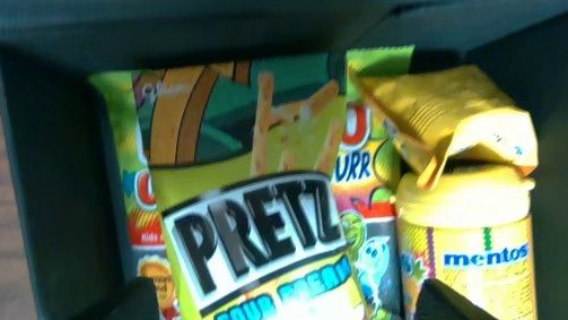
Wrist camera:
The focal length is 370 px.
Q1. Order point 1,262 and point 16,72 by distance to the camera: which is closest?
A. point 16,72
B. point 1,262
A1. A.

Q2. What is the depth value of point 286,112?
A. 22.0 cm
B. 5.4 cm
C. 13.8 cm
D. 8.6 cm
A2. C.

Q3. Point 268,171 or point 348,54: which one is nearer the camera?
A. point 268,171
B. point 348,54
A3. A.

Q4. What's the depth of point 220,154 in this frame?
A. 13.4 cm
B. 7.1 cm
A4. A.

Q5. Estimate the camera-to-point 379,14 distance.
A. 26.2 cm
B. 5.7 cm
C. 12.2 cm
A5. C.

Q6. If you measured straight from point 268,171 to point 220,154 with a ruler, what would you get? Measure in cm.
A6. 1.8 cm

